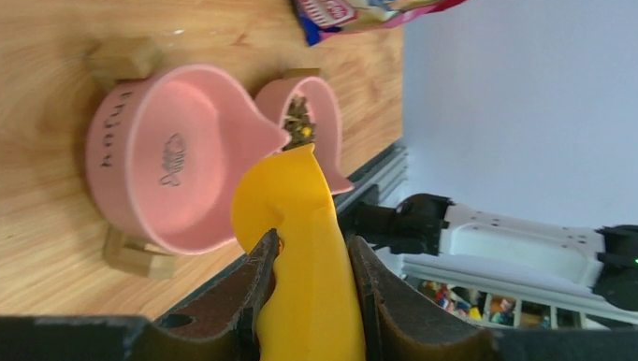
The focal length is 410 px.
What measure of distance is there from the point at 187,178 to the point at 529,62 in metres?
0.707

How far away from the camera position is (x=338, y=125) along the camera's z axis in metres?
0.452

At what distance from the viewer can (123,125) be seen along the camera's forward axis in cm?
22.1

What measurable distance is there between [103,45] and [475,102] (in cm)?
73.4

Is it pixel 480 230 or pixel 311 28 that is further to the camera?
pixel 480 230

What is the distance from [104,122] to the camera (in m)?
0.230

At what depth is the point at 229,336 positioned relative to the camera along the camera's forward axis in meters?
0.068

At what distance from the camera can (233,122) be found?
1.048 ft

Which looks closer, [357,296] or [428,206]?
[357,296]

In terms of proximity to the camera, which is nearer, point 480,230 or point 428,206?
point 480,230

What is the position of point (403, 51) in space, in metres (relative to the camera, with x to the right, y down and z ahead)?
(0.169, -0.257, 0.815)

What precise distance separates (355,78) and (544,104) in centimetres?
40.6

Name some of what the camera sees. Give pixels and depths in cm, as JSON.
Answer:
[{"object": "scoop", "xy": [300, 244], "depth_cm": 12.6}]

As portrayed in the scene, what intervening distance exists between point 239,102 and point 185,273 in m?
0.151

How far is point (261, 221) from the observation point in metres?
0.173

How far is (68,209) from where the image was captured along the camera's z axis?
0.806ft

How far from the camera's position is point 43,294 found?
237 millimetres

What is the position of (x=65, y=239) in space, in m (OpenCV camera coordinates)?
(-0.156, 0.037, 0.246)
